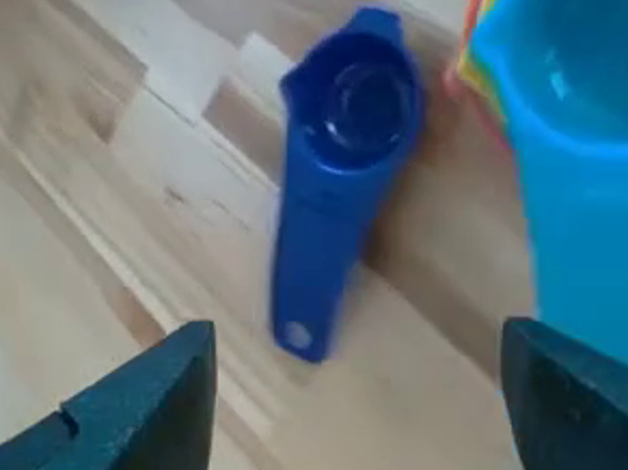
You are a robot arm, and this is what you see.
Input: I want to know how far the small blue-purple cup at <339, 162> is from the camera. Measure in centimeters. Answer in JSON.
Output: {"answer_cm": 25.7}
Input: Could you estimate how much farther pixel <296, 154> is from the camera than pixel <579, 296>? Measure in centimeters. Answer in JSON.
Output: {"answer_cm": 9.1}
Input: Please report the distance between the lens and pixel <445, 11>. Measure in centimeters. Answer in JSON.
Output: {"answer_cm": 25.7}
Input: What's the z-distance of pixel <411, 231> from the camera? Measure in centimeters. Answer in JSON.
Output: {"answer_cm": 26.2}
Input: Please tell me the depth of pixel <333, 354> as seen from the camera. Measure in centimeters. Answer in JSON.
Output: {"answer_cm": 27.7}
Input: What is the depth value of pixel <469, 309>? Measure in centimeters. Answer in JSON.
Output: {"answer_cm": 25.0}
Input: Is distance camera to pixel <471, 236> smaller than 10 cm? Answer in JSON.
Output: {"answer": false}
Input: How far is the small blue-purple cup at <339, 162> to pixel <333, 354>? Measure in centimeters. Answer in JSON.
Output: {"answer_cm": 7.6}
